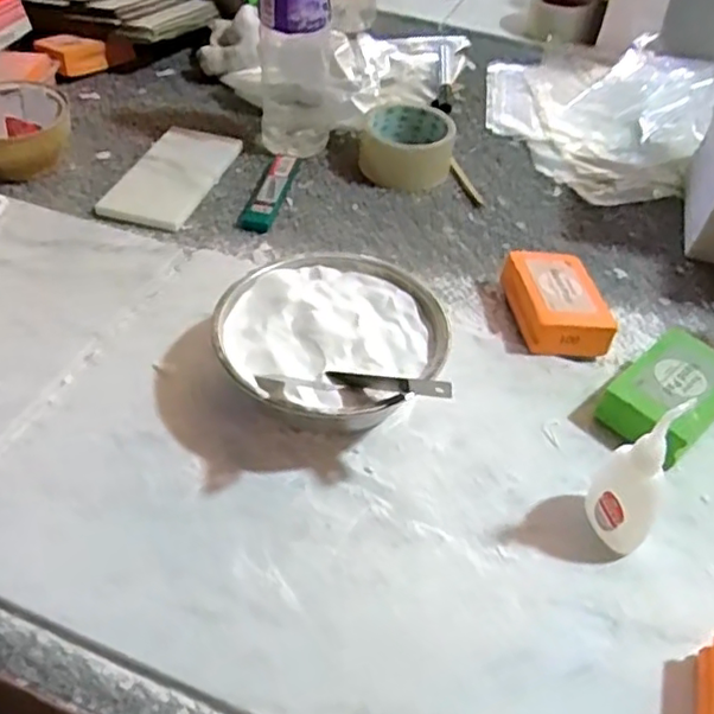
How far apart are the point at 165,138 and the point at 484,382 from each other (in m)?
0.411

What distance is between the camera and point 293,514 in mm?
417

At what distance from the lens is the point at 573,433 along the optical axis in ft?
1.572

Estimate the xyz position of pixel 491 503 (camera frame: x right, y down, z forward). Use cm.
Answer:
(8.0, 8.7, 43.2)

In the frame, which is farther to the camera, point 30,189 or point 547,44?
point 547,44

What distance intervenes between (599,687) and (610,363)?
9.65 inches

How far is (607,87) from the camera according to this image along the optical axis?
0.825 meters

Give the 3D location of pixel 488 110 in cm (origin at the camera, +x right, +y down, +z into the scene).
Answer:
(14.2, -26.7, 78.3)

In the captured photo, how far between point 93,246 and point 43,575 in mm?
282

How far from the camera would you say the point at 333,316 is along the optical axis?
466 millimetres

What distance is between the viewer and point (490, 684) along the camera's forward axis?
0.358m

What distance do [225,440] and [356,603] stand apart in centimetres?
13.3

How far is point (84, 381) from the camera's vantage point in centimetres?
48.4

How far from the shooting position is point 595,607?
0.392 meters

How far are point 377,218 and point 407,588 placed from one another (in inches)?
14.19

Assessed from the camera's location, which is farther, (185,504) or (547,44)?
(547,44)

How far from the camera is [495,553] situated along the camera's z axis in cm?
40.9

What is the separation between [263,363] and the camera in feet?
1.456

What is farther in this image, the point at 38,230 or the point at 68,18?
the point at 68,18

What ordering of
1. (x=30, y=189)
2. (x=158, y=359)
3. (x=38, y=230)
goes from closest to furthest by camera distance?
1. (x=158, y=359)
2. (x=38, y=230)
3. (x=30, y=189)

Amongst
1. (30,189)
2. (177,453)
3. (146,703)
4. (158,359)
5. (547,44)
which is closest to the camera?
(146,703)

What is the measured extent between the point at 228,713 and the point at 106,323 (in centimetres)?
28.7

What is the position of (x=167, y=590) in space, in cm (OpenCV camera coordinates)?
(-10.0, 12.3, 38.2)
